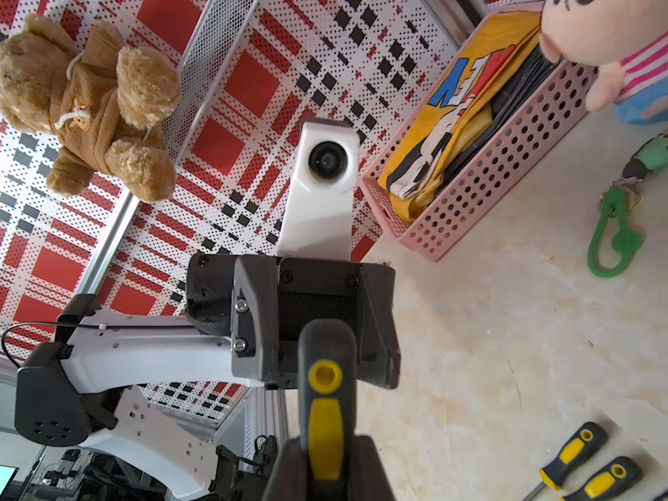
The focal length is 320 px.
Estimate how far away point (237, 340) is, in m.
0.180
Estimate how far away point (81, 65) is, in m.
0.412
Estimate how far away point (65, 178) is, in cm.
43.8
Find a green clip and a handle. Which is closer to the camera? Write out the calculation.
Green clip: pixel (615, 199), depth ≈ 31.6 cm
Handle: pixel (605, 485), depth ≈ 23.4 cm
Compare the depths: 23.4 < 31.6
Closer: handle
